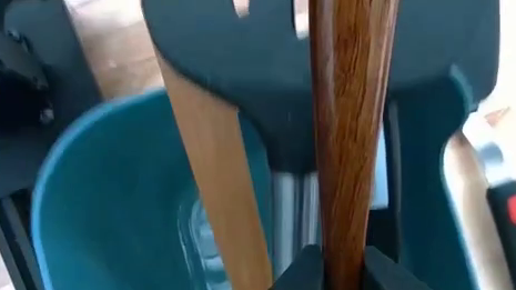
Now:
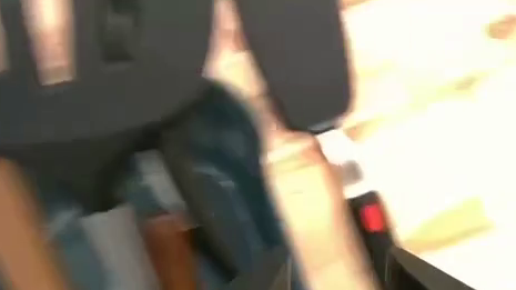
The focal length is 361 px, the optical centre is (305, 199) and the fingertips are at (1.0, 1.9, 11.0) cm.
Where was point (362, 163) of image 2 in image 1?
[502, 151]
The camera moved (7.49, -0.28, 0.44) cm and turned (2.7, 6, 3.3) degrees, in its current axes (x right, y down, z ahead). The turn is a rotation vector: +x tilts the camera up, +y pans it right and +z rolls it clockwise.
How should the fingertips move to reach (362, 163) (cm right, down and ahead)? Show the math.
In image 1: (502, 151)
Lens distortion: small
With the camera's turn undone = (502, 151) rotated by (-2.7, -6, -3.3) degrees = (452, 161)
Disparity in x = 452 - 362 = 90 px
Pixels from centre = 452 - 305 = 147 px
Depth = (focal length * move right - pixels from centre * move ahead) / disparity = (361 * 7.49 - 147 * 0.44) / 90 = (2703.89 - 64.68) / 90 = 2639.21 / 90 = 29.3 cm
Right of the camera = (x - centre x) * depth / focal length = (362 - 305) * 29.3 / 361 = 4.6 cm
Down from the camera = (y - centre y) * depth / focal length = (163 - 199) * 29.3 / 361 = -2.9 cm
From the fingertips = (right, down, depth) - fingertips = (4.6, -2.9, 29.3) - (1.0, 1.9, 11.0) = (3.6, -4.8, 18.3) cm
Between the fingers? no
